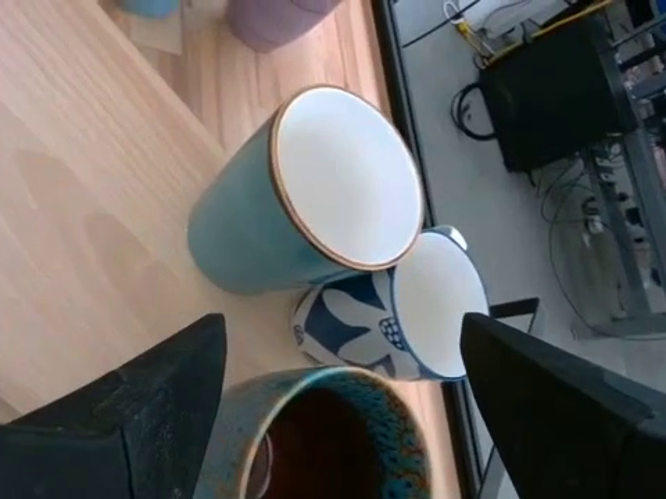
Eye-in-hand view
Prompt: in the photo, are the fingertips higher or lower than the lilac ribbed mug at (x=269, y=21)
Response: lower

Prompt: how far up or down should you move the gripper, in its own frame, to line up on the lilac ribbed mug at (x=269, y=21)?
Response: 105mm up

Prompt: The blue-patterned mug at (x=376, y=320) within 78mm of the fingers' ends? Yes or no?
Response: no

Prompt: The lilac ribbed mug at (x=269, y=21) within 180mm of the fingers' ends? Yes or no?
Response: no

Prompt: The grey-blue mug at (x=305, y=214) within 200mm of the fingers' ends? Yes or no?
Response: yes

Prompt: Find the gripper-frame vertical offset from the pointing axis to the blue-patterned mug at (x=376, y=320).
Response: 63mm down

